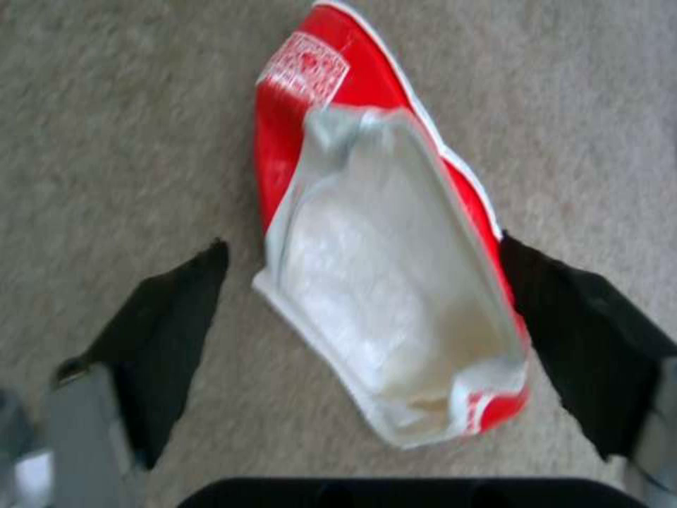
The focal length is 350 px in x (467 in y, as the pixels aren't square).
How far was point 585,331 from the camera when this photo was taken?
0.282ft

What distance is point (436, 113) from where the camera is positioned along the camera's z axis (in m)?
0.202

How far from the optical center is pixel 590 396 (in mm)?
85

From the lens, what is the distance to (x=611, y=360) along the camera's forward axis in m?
0.079

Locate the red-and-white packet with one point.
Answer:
[381, 282]

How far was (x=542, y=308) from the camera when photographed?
0.103 m

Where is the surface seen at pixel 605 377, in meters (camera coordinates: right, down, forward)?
(0.062, 0.022, 0.080)

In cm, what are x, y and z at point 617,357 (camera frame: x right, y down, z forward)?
(6.2, 1.8, 7.7)

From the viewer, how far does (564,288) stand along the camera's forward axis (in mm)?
94

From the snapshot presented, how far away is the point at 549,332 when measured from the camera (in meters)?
0.100

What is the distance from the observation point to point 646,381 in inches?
2.81
